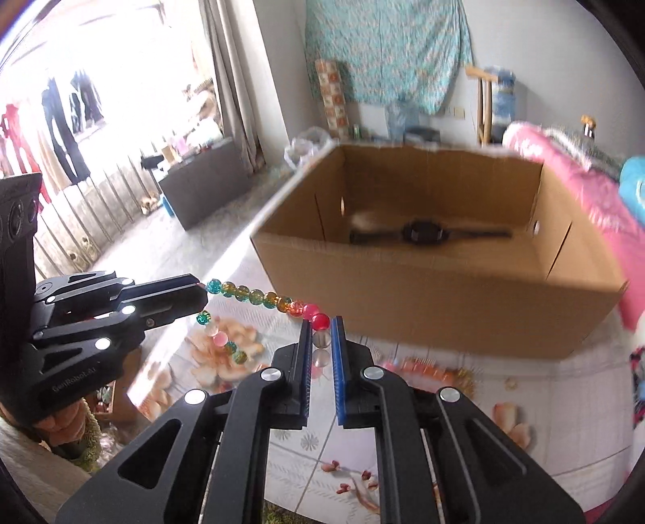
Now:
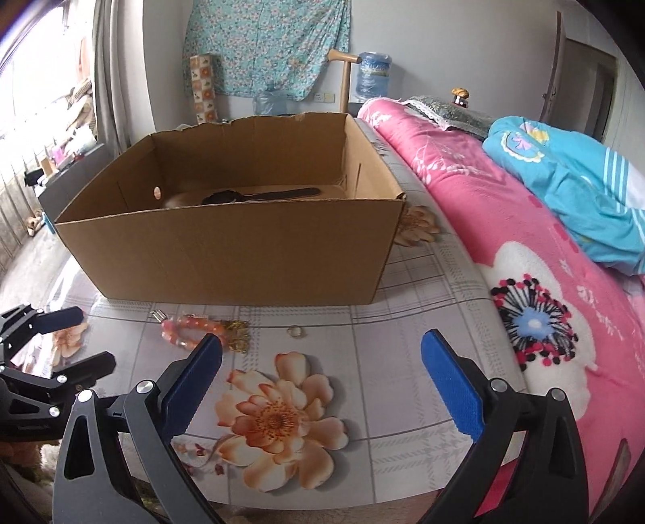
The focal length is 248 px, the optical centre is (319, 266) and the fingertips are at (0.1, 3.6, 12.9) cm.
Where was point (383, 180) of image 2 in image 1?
[606, 254]
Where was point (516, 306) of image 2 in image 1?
out of view
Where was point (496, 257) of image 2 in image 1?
[637, 323]
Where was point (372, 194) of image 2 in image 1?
[590, 265]
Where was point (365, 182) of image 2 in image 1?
[580, 247]
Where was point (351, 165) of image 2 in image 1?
[549, 216]
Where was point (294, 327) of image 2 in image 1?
[510, 379]
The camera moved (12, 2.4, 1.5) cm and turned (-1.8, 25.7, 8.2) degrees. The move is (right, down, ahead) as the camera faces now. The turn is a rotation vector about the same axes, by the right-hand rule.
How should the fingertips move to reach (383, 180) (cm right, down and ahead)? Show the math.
In image 1: (606, 254)
Lens distortion: too large to triangulate
Depth by eye ≈ 16.6 cm
Right of the camera ≈ 4.6 cm
Down from the camera ≈ -6.1 cm
Offset = (right, down, depth) - fingertips = (4.6, -6.1, 16.6) - (0.1, 3.6, 12.9) = (4.5, -9.7, 3.7) cm
Between the fingers? no
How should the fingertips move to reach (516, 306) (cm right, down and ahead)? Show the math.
In image 1: out of view, so can't triangulate
Depth by eye ≈ 19.7 cm
Right of the camera ≈ 20.6 cm
Down from the camera ≈ 4.2 cm
Offset = (right, down, depth) - fingertips = (20.6, 4.2, 19.7) - (0.1, 3.6, 12.9) = (20.5, 0.6, 6.8) cm
Between the fingers? no
